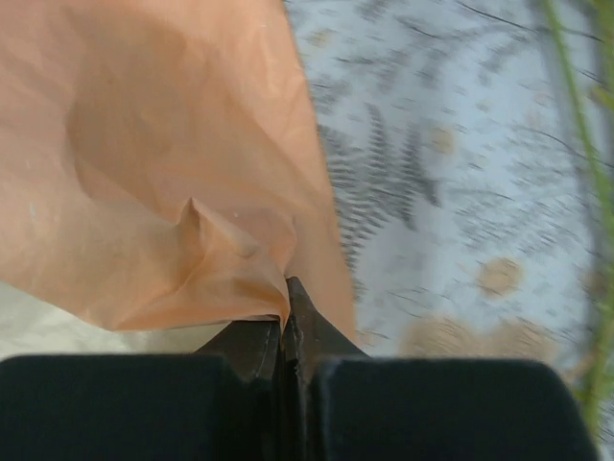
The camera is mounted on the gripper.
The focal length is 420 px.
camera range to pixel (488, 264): 23.1 centimetres
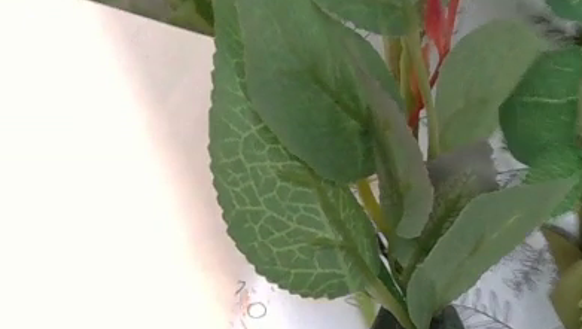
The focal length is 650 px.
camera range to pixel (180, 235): 21.9 centimetres
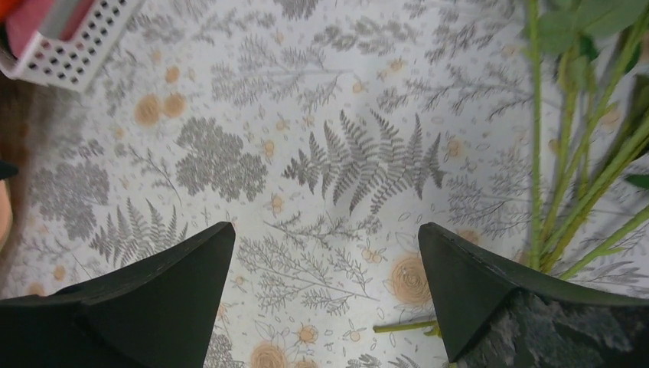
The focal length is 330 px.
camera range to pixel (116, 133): 41.9 centimetres
